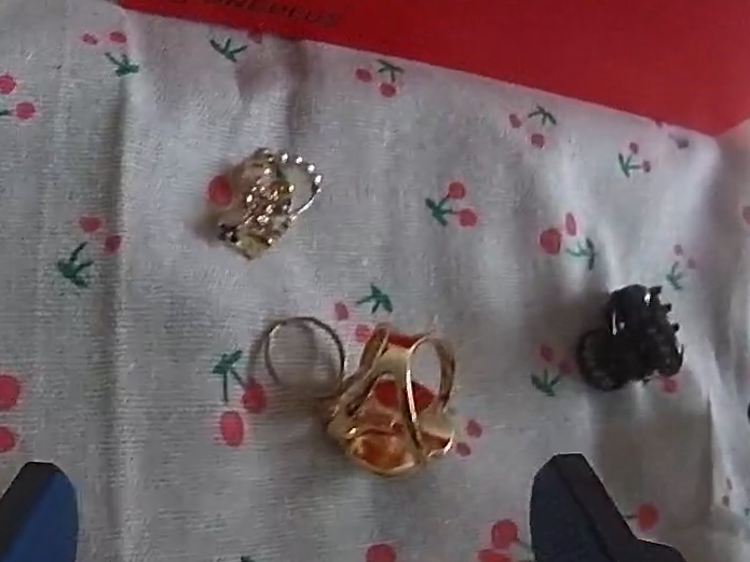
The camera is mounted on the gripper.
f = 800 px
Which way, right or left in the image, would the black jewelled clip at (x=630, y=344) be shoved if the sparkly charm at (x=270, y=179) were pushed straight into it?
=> right
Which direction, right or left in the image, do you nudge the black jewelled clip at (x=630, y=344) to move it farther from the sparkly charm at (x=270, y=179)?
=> right
